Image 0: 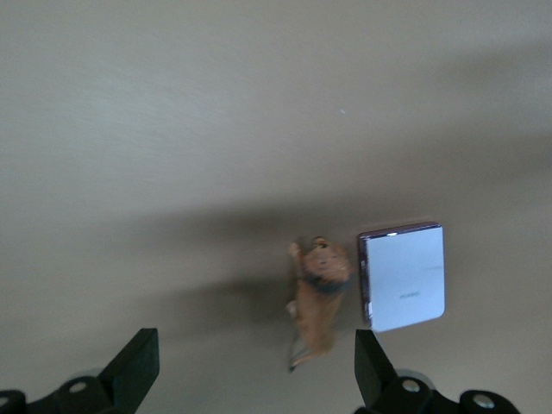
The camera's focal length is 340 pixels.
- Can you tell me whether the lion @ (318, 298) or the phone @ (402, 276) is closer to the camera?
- The lion
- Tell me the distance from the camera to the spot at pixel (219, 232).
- 26.3 cm
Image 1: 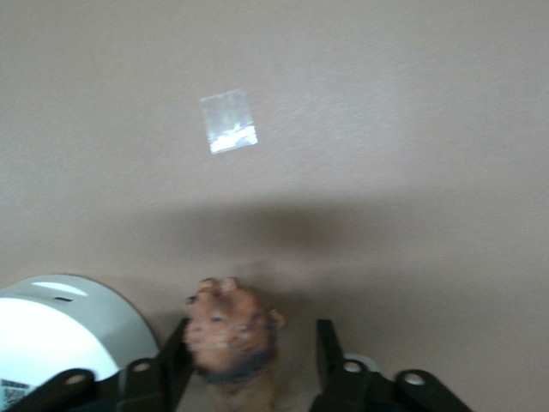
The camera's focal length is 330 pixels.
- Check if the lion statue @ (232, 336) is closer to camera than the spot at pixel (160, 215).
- Yes
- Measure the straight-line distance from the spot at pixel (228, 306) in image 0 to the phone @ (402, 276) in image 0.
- 15.3 cm
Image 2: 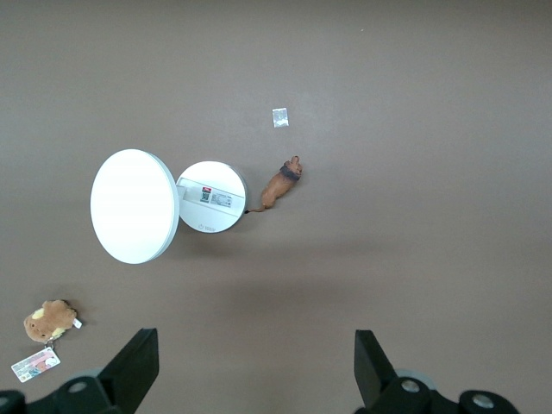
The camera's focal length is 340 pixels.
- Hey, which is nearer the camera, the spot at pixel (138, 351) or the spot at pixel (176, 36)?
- The spot at pixel (138, 351)
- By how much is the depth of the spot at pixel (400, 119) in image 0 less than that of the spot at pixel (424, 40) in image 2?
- 25.9 cm
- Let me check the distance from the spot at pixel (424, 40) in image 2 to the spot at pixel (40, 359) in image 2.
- 87.9 cm
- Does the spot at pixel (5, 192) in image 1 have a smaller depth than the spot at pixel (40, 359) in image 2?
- Yes
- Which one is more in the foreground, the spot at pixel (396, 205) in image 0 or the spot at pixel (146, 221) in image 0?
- The spot at pixel (146, 221) in image 0
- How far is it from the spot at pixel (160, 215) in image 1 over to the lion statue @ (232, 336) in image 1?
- 8.5 cm
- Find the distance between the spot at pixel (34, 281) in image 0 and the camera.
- 24.1 cm
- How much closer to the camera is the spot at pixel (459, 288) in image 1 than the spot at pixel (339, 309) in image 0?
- 11.8 cm
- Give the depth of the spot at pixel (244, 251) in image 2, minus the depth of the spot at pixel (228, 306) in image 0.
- 31.4 cm
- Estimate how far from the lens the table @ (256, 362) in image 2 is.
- 61.0 cm
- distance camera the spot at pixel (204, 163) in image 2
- 53.6 cm
